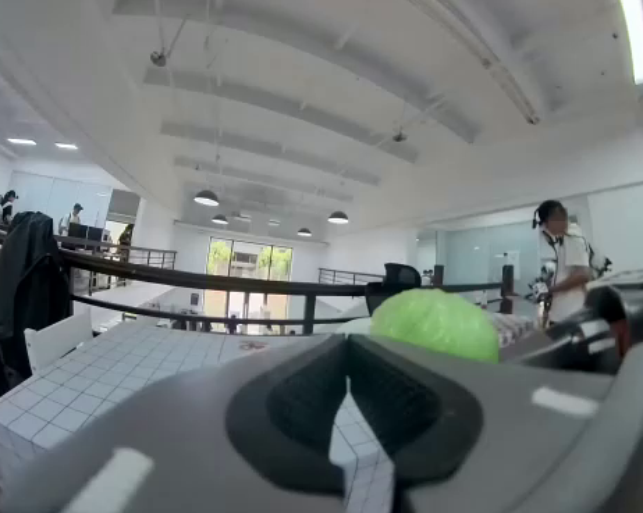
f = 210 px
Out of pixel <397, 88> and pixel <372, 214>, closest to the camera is pixel <397, 88>.
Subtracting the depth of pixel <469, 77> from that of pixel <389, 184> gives 3.27 m.
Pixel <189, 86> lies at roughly 2.42 m from the camera.
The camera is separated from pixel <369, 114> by 3.03 m.
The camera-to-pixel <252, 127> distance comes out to 3.62 m.
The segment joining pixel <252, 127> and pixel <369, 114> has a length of 2.28 m.
